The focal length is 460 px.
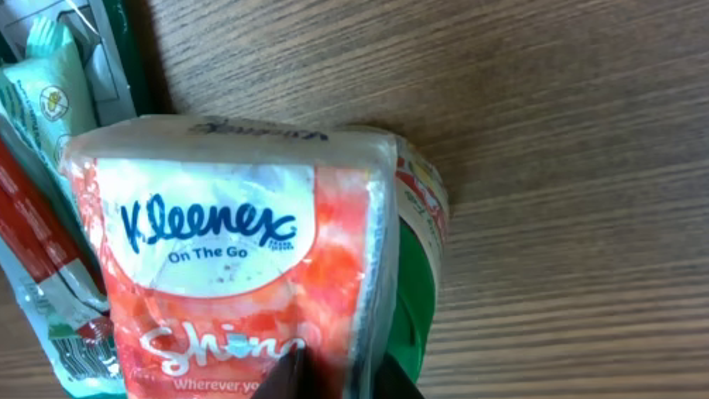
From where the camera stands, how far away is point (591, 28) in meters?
0.143

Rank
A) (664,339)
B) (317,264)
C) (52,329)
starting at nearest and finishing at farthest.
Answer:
1. (317,264)
2. (664,339)
3. (52,329)

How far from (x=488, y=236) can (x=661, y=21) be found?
3.42 inches

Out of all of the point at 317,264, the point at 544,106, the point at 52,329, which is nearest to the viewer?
the point at 317,264

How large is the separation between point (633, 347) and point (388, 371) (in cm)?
14.5

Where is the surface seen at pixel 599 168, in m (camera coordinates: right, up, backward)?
(0.083, 0.010, -0.158)

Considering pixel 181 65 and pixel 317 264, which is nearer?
pixel 317 264

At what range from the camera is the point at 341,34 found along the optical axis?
0.532ft

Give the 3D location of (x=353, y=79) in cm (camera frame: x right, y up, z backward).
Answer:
(-0.1, 4.4, -16.7)

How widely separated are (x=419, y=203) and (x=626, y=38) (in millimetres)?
84

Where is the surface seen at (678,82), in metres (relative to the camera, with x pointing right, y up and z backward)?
(0.099, 0.036, -0.143)

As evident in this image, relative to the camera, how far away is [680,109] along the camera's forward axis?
0.145 metres

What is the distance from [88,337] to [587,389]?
21.4 centimetres

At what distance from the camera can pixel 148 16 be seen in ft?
0.583

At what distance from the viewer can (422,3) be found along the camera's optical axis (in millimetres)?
152

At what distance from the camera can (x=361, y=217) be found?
78 millimetres

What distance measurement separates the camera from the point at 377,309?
0.284 ft

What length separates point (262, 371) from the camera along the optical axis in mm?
91

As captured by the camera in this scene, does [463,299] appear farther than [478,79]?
Yes

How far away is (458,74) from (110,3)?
0.130 metres

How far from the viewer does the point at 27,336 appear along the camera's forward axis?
28.3 centimetres

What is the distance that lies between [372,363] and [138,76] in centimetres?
14.9

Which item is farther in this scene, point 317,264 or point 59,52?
point 59,52
